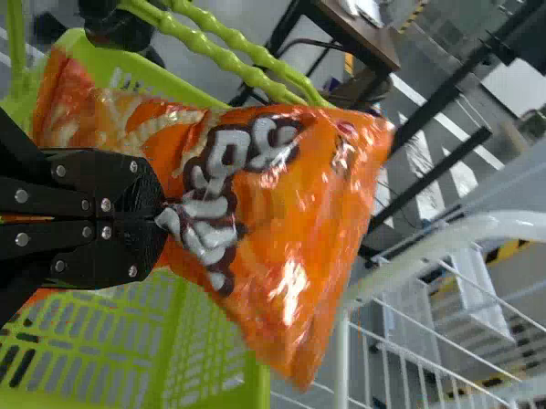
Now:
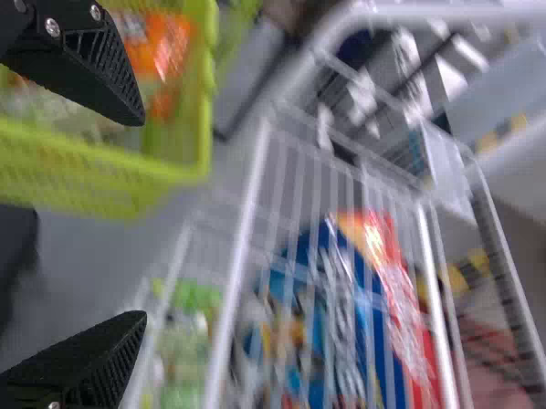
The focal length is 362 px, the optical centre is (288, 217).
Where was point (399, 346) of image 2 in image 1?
out of view
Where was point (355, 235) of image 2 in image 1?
out of view
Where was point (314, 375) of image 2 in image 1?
out of view
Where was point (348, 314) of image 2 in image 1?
out of view
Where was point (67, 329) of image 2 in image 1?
out of view
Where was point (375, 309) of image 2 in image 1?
out of view
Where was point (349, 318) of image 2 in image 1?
out of view
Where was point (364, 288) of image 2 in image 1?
out of view
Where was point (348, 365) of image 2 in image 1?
out of view
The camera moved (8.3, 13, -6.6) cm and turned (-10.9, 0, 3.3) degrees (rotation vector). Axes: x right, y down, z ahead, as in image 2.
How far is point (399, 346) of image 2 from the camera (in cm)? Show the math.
In image 1: out of view, so can't triangulate
Depth by eye: about 38.3 cm
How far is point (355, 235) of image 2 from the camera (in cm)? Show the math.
In image 1: out of view, so can't triangulate
Depth by eye: about 44.6 cm
